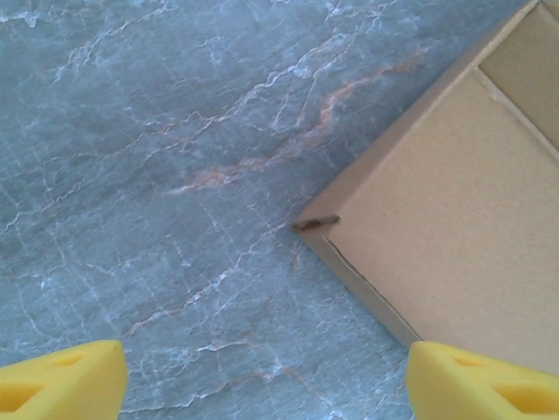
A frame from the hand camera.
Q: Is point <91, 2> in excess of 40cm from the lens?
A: No
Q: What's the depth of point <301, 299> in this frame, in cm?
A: 20.0cm
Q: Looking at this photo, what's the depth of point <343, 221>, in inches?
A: 8.3in
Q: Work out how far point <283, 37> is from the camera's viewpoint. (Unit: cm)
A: 22.4cm
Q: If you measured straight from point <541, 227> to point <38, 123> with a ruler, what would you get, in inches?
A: 11.3in
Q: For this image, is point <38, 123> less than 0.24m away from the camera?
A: Yes
